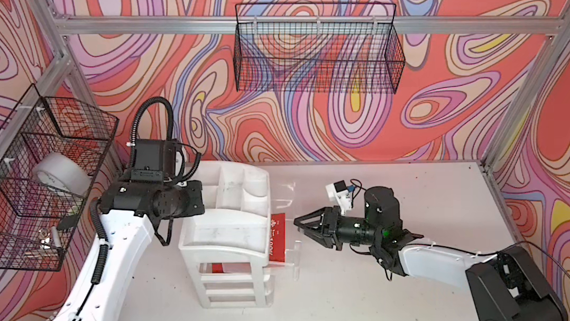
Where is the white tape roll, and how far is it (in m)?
(60, 172), 0.749 m
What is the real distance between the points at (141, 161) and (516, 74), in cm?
99.1
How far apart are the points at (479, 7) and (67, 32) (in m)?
0.968
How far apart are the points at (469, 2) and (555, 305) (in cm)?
72.2
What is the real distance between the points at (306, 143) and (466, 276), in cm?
77.0
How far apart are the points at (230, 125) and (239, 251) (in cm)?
53.8
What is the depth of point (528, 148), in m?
1.077
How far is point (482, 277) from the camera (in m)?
0.514
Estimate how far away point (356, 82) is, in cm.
105.1
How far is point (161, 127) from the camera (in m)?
1.164
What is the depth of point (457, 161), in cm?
126.4
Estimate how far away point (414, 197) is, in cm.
115.5
